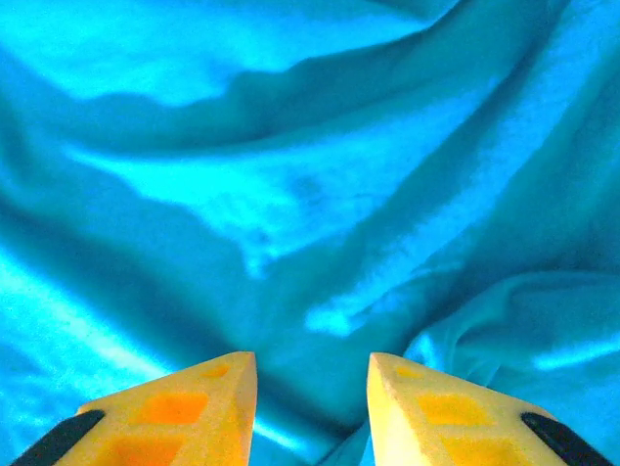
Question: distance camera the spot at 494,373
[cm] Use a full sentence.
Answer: As far as I can tell, the spot at 494,373 is 14.4cm from the camera.

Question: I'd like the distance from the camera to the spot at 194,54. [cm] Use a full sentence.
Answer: The spot at 194,54 is at a depth of 11.2cm.

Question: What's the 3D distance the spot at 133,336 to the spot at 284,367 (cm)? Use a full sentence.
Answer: The spot at 284,367 lies at a distance from the spot at 133,336 of about 6.2cm.

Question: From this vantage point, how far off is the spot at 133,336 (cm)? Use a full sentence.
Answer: Along the camera's viewing axis, the spot at 133,336 is 15.4cm out.

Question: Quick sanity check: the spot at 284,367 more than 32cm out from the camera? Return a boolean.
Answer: false

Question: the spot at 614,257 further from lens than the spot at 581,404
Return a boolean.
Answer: false

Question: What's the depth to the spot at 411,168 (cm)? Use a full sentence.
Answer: The distance from the camera to the spot at 411,168 comes out to 11.9cm.

